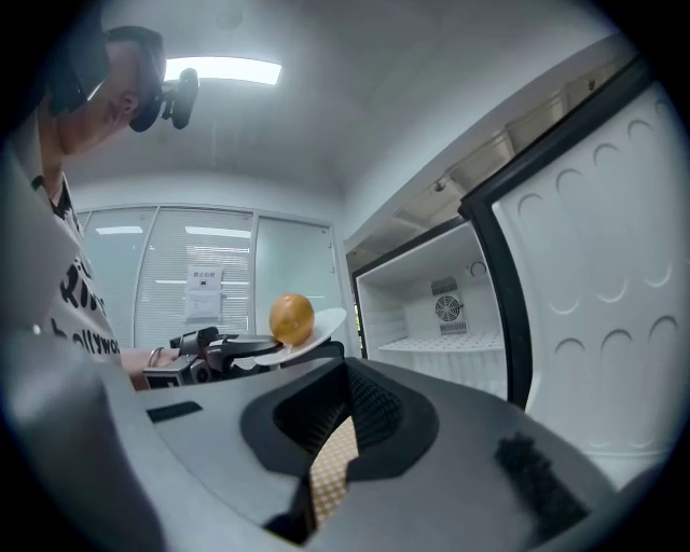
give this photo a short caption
gripper's view of a plate by an open fridge
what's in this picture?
a fisheye view from a gripper shows a person on the left, a round orange item on a white plate held out by another gripper, and an open white fridge-like unit on the right.
From where this photo was taken, how far away is the spot at [339, 260]? No need to be exact.
6 feet
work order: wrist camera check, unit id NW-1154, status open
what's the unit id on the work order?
NW-1154
What's the z-distance of the spot at [329, 124] from the camera? No need to be exact.
6 feet
Can you tell how far the spot at [361, 222] is from the camera? No need to be exact.
6 feet
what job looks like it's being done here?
it looks like someone is using grippers to move a plate with a round orange item into or out of an open fridge-like unit.
